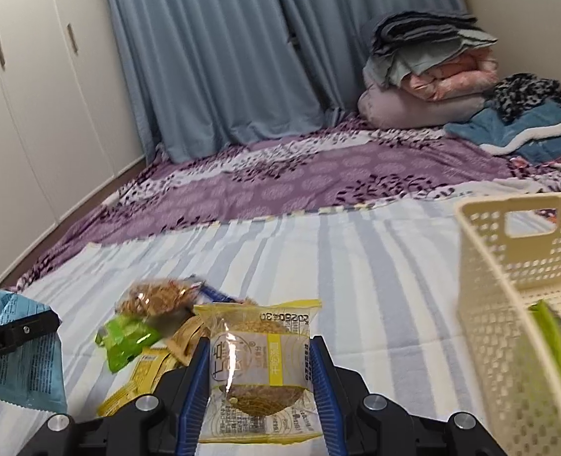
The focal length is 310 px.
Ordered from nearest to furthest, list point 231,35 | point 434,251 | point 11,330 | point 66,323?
1. point 11,330
2. point 434,251
3. point 66,323
4. point 231,35

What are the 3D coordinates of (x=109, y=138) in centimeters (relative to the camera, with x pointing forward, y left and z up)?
(127.9, 81.5, 46.0)

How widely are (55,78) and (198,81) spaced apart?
2.346 ft

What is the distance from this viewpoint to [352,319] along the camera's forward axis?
0.938 feet

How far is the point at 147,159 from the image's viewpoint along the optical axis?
4.985ft

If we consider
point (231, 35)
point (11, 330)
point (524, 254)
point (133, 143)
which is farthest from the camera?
point (133, 143)

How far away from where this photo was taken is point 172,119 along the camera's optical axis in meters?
1.48

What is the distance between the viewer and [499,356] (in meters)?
0.15

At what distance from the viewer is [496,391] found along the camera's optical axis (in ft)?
0.48

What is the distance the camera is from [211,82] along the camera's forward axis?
1419mm

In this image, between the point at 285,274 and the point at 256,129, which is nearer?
the point at 285,274

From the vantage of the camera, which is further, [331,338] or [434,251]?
[434,251]

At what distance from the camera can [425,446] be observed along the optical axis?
0.186ft

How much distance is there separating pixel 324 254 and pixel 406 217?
10.57 inches

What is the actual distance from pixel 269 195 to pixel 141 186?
78.3 centimetres

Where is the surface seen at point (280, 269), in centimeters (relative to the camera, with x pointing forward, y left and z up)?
(40.9, 0.0, -5.6)

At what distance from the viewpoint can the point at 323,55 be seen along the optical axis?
4.264ft

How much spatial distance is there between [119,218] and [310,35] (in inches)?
46.54

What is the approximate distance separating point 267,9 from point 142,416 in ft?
5.19

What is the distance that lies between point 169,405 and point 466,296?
241mm

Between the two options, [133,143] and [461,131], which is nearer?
[461,131]

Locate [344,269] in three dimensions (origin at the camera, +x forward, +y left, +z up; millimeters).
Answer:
(372, -79, -51)

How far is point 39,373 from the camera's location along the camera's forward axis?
0.524 ft
